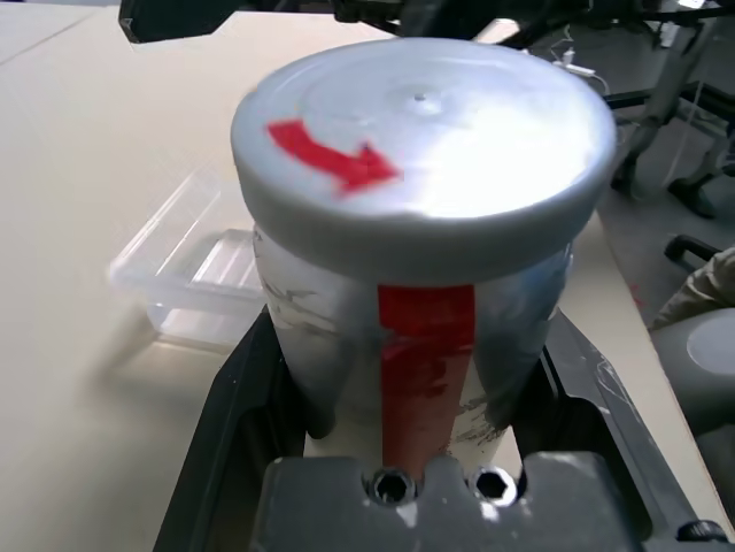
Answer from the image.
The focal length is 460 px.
Input: How do the spot at pixel (428, 446) and the spot at pixel (580, 482) compare, which is closer to the camera? Use a full sentence.
Output: In the comparison between the spot at pixel (428, 446) and the spot at pixel (580, 482), the closer to the camera is the spot at pixel (580, 482).
Input: How do the spot at pixel (295, 205) and the spot at pixel (295, 375) compare, which is closer to the camera? Use a full sentence.
Output: In the comparison between the spot at pixel (295, 205) and the spot at pixel (295, 375), the closer to the camera is the spot at pixel (295, 205).
Input: What depth would a depth sensor at the camera report for the spot at pixel (432, 329)? Use a full sentence.
Output: In camera coordinates, the spot at pixel (432, 329) has a depth of 64 millimeters.
Input: Estimate the camera's range to the spot at pixel (583, 101). Use a full sentence.
Output: The picture puts the spot at pixel (583, 101) at a depth of 68 millimeters.
